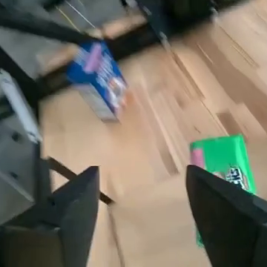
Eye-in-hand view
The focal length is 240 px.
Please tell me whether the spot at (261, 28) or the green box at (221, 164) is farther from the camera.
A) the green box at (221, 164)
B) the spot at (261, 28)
B
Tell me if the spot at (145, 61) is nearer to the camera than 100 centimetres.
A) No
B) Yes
B
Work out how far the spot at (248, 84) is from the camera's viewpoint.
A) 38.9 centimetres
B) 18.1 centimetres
A
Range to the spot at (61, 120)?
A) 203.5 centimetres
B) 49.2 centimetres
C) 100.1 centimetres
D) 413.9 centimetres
B
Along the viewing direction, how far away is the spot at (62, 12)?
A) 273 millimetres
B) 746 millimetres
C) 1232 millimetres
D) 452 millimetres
B
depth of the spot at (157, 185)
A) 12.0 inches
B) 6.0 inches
A
